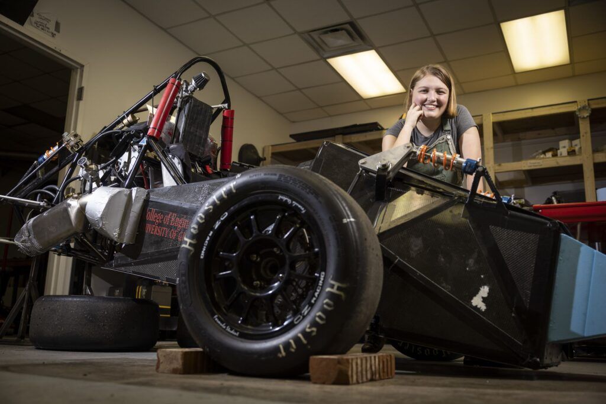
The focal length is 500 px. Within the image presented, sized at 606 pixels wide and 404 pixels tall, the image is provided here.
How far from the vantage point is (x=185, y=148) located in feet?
8.26

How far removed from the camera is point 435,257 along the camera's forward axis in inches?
63.6

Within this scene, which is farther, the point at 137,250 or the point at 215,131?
the point at 215,131

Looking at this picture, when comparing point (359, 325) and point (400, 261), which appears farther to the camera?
point (400, 261)

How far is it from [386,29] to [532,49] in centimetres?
188

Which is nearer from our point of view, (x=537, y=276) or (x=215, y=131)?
(x=537, y=276)

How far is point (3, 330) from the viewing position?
126 inches

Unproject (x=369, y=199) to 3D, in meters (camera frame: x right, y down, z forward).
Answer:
(0.23, -0.01, 1.76)

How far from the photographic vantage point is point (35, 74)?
6.75m

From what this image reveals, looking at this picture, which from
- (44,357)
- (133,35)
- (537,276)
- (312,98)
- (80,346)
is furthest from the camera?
(312,98)

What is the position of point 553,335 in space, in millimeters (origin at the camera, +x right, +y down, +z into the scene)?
(734, 390, 1476)

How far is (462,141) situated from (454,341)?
1.02 metres

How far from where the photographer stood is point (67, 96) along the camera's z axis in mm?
7324

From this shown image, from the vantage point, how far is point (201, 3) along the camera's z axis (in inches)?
214

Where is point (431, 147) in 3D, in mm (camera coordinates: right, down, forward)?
(558, -237, 2191)

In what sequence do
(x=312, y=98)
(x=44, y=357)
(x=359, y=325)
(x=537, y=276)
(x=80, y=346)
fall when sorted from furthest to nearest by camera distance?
(x=312, y=98) > (x=80, y=346) > (x=44, y=357) > (x=537, y=276) > (x=359, y=325)

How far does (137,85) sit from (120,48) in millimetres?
415

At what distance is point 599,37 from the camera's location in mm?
5883

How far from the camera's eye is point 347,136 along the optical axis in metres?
7.14

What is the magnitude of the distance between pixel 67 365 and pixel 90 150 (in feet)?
6.00

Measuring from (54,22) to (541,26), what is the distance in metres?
5.06

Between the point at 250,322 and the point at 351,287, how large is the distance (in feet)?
1.16

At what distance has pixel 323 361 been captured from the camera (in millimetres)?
1200
